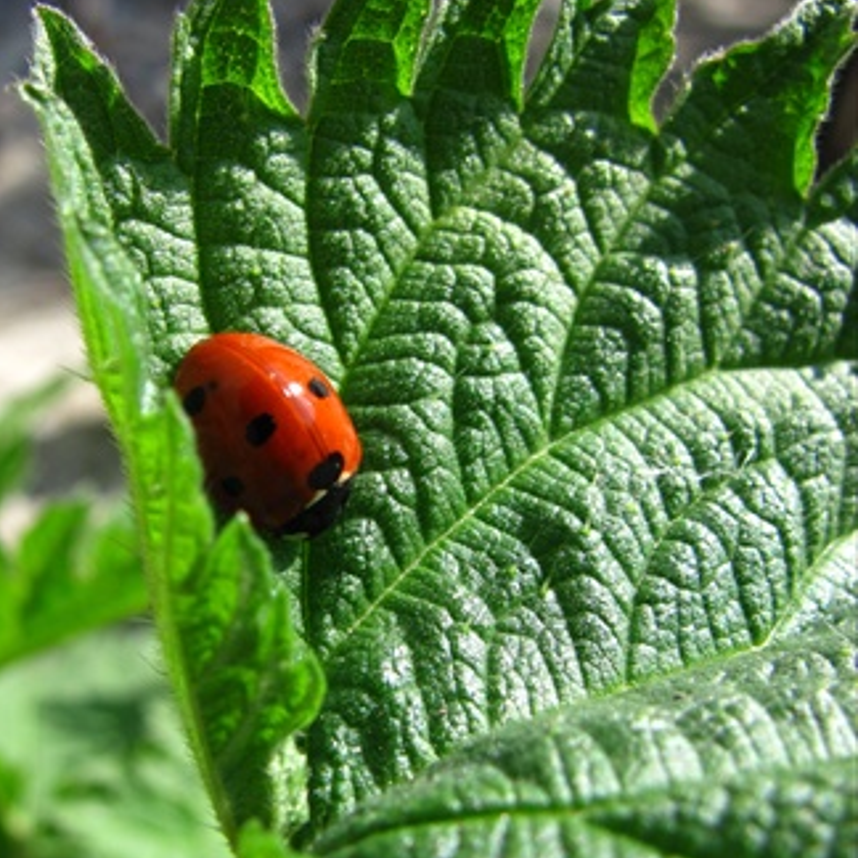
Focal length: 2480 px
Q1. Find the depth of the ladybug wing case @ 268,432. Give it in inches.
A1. About 3 in

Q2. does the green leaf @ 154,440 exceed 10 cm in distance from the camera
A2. No

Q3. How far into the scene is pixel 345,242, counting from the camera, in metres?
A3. About 0.07 m

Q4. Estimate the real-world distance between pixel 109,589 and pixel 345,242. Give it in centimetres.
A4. About 4 cm

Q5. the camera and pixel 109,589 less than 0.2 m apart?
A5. Yes

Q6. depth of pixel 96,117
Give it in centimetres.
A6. About 7 cm

